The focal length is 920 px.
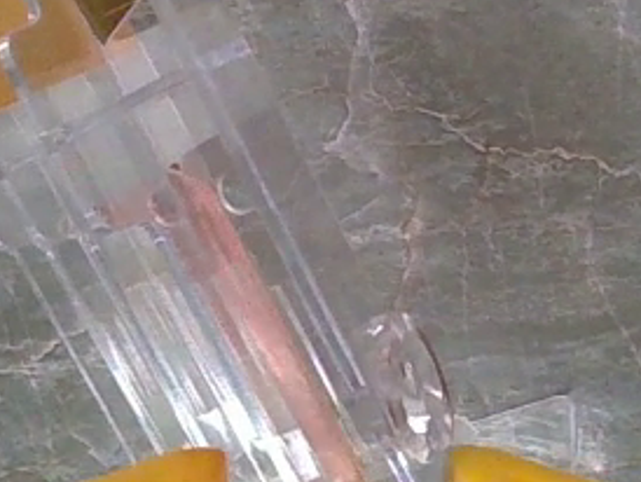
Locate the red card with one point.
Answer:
[288, 375]

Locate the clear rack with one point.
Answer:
(136, 176)

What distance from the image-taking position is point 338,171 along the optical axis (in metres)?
0.20

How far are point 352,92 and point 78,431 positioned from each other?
11.7 cm

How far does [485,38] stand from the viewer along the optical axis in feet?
0.60

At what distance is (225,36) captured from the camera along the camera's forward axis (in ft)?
0.64

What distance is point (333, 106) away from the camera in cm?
19.6

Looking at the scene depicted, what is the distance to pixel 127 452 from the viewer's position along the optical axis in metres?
0.24

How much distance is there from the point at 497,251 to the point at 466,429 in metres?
0.04

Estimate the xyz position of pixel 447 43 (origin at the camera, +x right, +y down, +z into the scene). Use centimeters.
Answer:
(2.6, -4.1, 18.5)

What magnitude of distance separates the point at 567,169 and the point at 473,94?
0.03 meters

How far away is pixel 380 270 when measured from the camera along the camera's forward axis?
0.21 m

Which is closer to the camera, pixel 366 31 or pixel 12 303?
pixel 366 31

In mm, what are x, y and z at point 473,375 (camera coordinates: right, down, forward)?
(35, 30, 210)

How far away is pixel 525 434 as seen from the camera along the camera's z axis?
0.21 m

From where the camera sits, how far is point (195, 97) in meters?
0.20

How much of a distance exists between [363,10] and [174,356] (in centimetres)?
9.6

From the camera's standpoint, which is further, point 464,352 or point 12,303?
point 12,303
